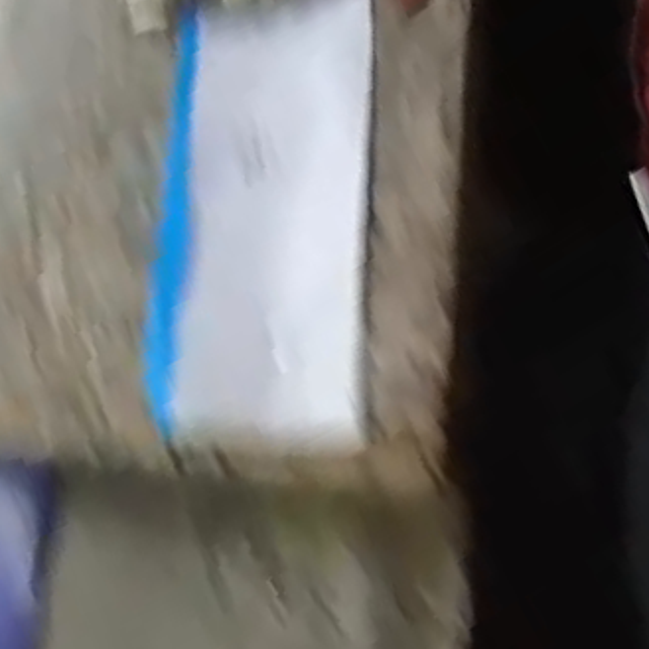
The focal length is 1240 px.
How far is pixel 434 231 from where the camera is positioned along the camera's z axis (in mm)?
299

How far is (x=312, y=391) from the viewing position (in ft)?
0.942

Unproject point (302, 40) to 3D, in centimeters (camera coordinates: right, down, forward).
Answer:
(-0.6, -7.2, 31.3)

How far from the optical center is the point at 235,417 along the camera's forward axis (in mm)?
284

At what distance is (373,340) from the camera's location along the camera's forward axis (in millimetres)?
292

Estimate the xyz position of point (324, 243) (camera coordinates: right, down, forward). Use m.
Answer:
(0.000, -0.020, 0.301)

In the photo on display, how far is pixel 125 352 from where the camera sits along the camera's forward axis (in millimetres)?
289

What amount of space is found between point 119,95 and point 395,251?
0.083m

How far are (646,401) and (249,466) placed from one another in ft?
0.699

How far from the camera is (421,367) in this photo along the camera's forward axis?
28.9cm

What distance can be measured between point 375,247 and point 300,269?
0.74 inches

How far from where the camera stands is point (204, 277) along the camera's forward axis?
295mm

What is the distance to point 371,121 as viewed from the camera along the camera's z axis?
0.309 metres

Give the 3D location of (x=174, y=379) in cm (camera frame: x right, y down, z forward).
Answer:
(-3.4, 1.2, 28.6)

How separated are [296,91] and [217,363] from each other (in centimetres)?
7.3

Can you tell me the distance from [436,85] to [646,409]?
183mm

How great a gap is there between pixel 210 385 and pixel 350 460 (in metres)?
0.036

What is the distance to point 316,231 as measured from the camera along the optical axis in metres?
0.302
